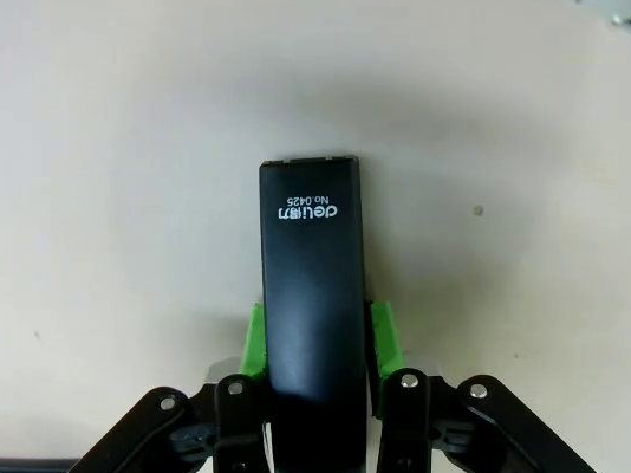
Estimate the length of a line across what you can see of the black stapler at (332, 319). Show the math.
True span: about 3.0 cm
Endpoints: (264, 323), (369, 318)
Apparent span = sqrt((369 - 264)^2 + (323 - 318)^2) = 105 px
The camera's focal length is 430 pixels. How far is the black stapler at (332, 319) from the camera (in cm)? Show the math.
Distance = focal length * true span / apparent span = 430 * 3.0 / 105 = 12.3 cm
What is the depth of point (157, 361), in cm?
16.6
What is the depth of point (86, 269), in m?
0.164
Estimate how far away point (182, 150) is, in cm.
15.4
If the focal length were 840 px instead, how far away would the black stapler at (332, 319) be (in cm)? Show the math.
Distance = focal length * true span / apparent span = 840 * 3.0 / 105 = 24.0 cm
